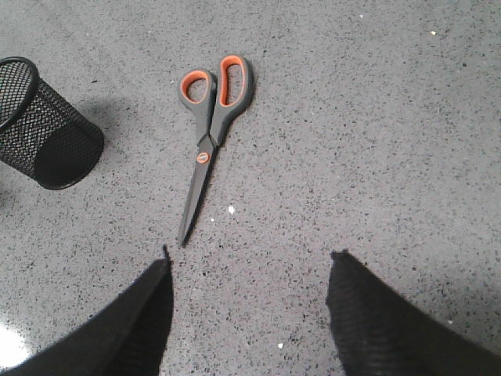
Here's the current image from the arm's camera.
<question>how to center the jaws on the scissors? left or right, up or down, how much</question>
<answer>Relative to where the gripper currently aims, the scissors lies 33 millimeters left and 3 millimeters up.</answer>
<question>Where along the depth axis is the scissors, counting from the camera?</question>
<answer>The camera sees the scissors at a depth of 357 millimeters.</answer>
